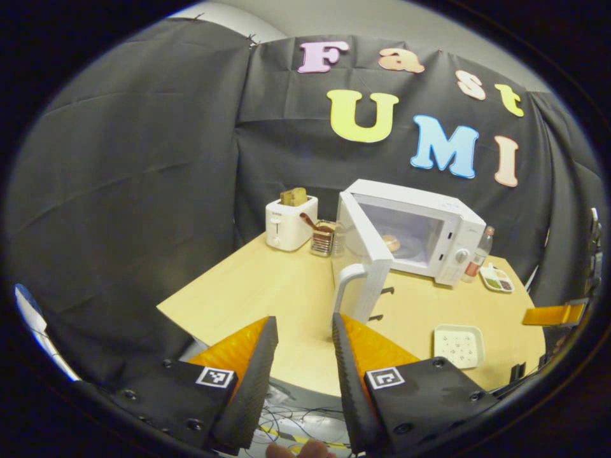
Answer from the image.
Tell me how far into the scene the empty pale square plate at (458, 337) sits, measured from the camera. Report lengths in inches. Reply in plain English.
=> The camera sees the empty pale square plate at (458, 337) at a depth of 13 in.
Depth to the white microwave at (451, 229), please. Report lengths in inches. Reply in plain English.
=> The white microwave at (451, 229) lies at roughly 19 in from the camera.
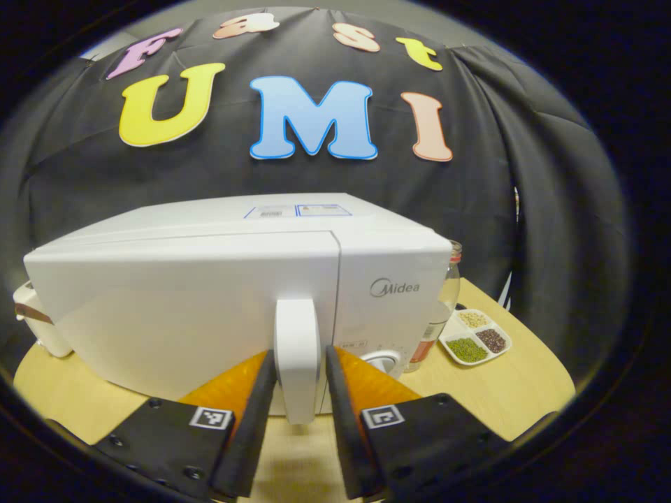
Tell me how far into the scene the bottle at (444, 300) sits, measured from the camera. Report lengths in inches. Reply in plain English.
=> The camera sees the bottle at (444, 300) at a depth of 9 in.
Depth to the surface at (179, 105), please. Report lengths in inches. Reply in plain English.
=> The surface at (179, 105) lies at roughly 15 in from the camera.
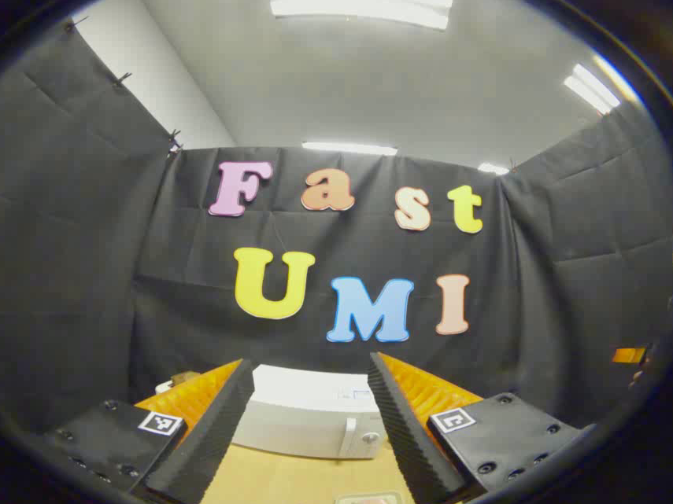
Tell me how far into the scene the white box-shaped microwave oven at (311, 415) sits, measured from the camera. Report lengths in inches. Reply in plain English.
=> The camera sees the white box-shaped microwave oven at (311, 415) at a depth of 20 in.
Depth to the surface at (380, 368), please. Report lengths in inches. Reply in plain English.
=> The surface at (380, 368) lies at roughly 5 in from the camera.
